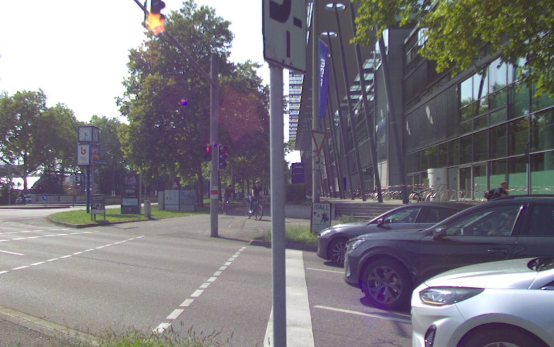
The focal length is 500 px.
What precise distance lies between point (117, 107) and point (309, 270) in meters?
37.5

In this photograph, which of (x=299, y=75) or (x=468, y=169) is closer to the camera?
(x=299, y=75)

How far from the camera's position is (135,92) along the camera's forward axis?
4215cm

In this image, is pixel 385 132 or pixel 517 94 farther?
pixel 385 132

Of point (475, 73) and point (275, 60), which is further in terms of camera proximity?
point (475, 73)

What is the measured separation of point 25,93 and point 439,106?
6423 centimetres

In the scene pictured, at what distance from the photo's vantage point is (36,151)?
232 ft

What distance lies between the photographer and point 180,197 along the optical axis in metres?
37.7

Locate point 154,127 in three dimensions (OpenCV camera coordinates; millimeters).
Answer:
(-10801, -3895, 43188)

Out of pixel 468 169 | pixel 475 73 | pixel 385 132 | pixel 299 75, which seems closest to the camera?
pixel 299 75

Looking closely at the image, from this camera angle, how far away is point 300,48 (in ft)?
6.54

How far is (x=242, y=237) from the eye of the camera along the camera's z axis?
1799cm

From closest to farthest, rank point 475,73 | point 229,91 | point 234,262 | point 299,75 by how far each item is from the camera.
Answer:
1. point 299,75
2. point 234,262
3. point 475,73
4. point 229,91

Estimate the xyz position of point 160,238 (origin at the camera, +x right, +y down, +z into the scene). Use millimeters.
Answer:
(-4288, 2328, 18041)

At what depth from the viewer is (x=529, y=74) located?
15.6 m

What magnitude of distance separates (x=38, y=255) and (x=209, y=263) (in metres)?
4.73

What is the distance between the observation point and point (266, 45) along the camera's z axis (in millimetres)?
1888

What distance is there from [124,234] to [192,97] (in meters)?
22.6

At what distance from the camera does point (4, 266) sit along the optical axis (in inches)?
399

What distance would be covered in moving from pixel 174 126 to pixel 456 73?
88.4 feet

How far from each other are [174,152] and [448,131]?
838 inches

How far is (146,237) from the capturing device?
1842 cm

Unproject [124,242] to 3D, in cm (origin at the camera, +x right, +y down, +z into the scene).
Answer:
(-508, 223, 1622)
